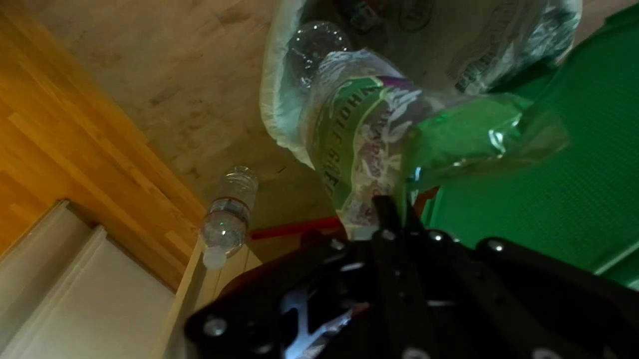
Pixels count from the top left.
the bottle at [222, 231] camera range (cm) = 48.4
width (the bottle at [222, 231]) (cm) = 5.6
